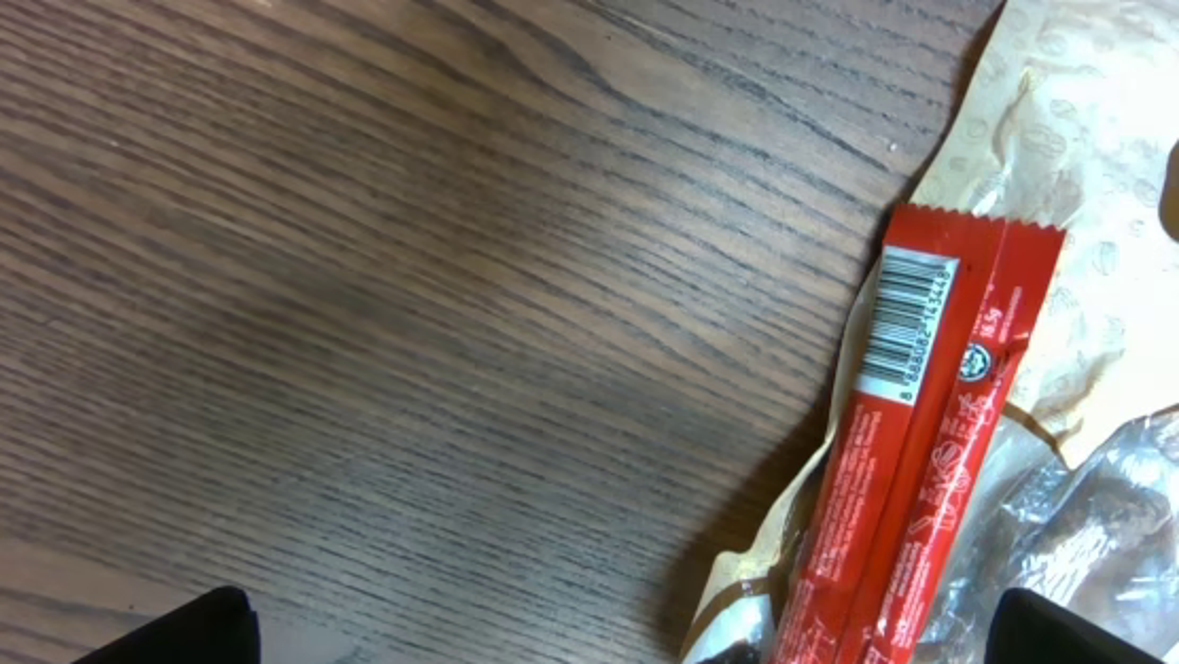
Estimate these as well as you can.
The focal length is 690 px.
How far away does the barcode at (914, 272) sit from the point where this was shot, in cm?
14.9 centimeters

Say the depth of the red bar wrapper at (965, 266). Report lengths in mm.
144 millimeters

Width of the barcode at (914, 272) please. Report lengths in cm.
1.3 centimeters

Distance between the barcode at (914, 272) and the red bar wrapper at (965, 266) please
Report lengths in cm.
1.0 centimeters

